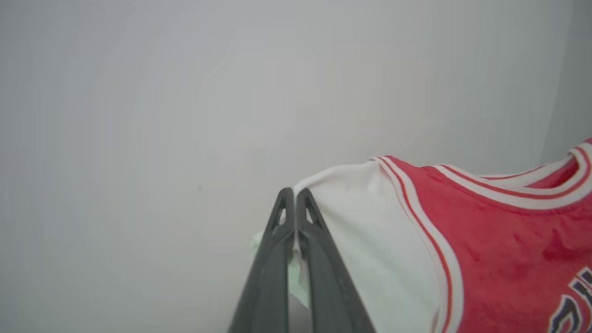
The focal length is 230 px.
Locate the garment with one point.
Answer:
[499, 250]

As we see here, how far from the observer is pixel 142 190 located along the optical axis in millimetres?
355

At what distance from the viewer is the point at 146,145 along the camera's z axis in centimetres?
34.4

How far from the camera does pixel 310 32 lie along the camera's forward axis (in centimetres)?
37.1

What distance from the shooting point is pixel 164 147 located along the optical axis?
0.349 m

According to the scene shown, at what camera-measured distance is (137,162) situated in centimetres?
34.5

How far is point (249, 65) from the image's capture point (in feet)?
1.177

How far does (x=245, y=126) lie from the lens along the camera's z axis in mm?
380

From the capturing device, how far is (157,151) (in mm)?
348
